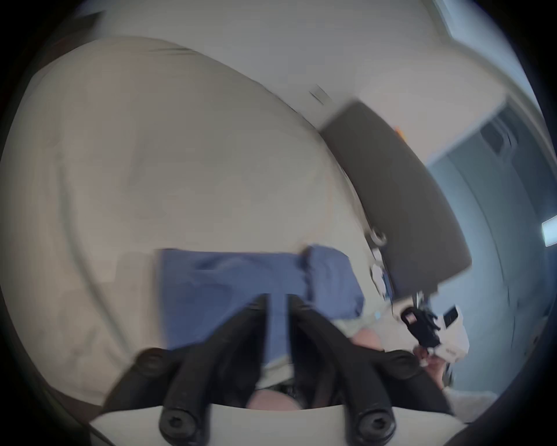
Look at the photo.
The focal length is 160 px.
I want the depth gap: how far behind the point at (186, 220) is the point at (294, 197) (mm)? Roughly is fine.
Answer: About 249 millimeters
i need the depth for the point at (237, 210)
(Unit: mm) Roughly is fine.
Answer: About 301 millimeters
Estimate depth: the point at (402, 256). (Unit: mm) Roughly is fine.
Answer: About 731 millimeters
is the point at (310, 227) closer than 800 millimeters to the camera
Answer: Yes
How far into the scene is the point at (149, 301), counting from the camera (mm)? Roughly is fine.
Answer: About 135 millimeters
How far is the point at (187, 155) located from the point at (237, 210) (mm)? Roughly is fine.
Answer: About 155 millimeters
